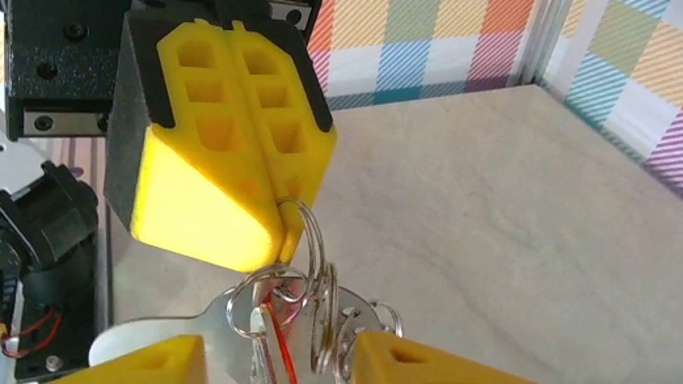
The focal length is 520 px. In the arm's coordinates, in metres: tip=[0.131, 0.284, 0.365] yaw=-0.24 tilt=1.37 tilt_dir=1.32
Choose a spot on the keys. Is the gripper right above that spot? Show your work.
Keys: at (277, 378)
Going straight down, the gripper lands: below the picture
Offset right in the picture ≈ 0.000 m
Offset up in the picture ≈ 0.008 m
Picture right, in the arm's axes = (cos(yaw), sin(yaw)) = (cos(-0.24), sin(-0.24)) = (0.971, -0.238)
Picture up, in the arm's axes = (-sin(yaw), cos(yaw)) = (0.238, 0.971)
Move = offset right * picture right + offset up * picture up = 0.000 * (0.971, -0.238) + 0.008 * (0.238, 0.971) = (0.002, 0.008) m
Target = tip + move = (0.131, 0.284) + (0.002, 0.008) = (0.133, 0.292) m
Distance to move = sqrt(0.002^2 + 0.008^2) = 0.008 m
Lined up (within 0.02 m)? 0.008 < 0.02, so yes
